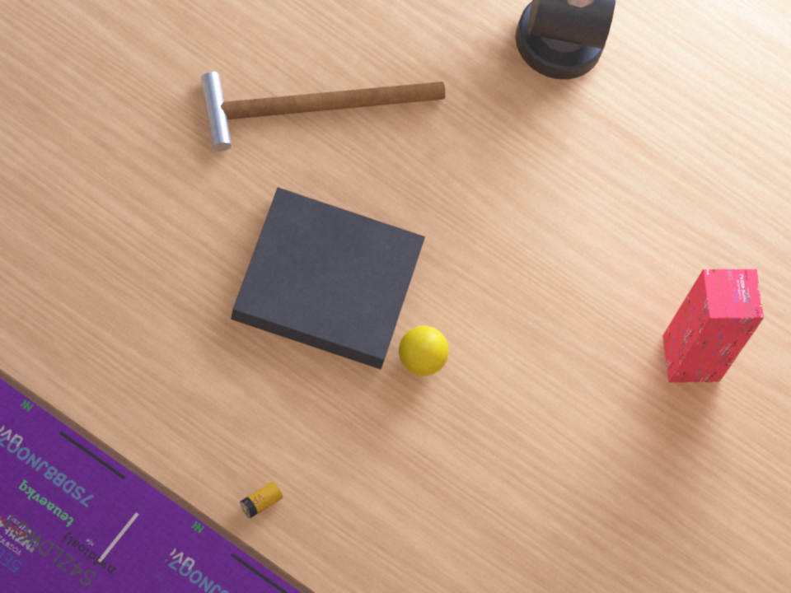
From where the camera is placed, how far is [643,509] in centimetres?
323.6

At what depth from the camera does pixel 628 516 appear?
3.23m

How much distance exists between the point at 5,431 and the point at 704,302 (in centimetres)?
128.0

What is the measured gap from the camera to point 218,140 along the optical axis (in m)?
3.34

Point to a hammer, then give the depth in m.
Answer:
(301, 103), 3.386 m

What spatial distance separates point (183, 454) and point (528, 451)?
45.7 cm

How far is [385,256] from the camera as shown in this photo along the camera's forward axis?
3.30m

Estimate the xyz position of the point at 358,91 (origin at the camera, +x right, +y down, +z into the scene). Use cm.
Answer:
(-5.2, -28.5, 340.6)

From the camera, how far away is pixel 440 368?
10.625 ft

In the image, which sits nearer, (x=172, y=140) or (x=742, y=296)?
(x=742, y=296)

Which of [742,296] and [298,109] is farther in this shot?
[298,109]

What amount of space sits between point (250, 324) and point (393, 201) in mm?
278

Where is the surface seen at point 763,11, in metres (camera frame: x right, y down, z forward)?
(0.539, -0.418, 3.585)

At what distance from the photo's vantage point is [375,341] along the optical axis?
3244 millimetres

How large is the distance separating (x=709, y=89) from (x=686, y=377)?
0.46 metres

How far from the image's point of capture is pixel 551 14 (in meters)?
3.38

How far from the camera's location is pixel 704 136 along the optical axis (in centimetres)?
348.4
